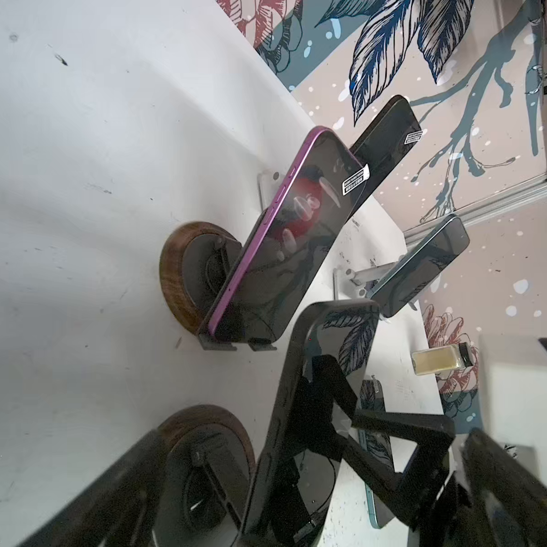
Input: Please indicate whether the matching wooden disc is to the right or left of the gripper jaws in the image.
(1) left
(2) right
Output: (1) left
Input: Which way must the purple-edged phone move to reach the matching wooden disc, left or right?
(1) right
(2) left
Output: (2) left
Input: Does 20 cm of forward motion overshoot the purple-edged phone, in terms of where the gripper's fingertips end up?
(1) No
(2) Yes
Output: (2) Yes
